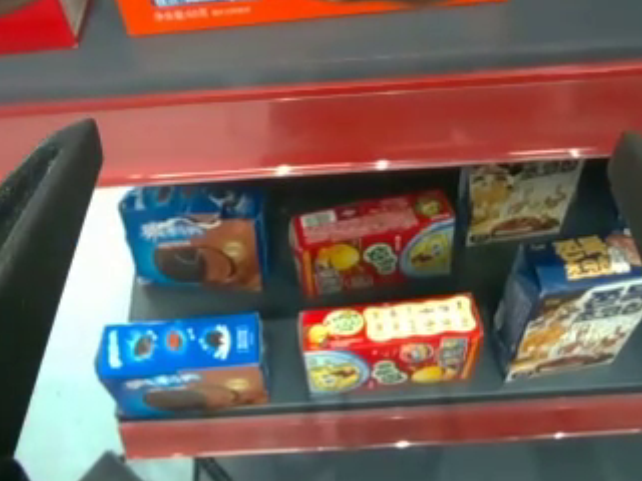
What's the overall length of the dark blue cracker box near (x=179, y=367)? That's around 12.8 cm.
Find the depth of the dark blue cracker box near (x=179, y=367). The camera is 50.1 cm from the dark blue cracker box near (x=179, y=367).
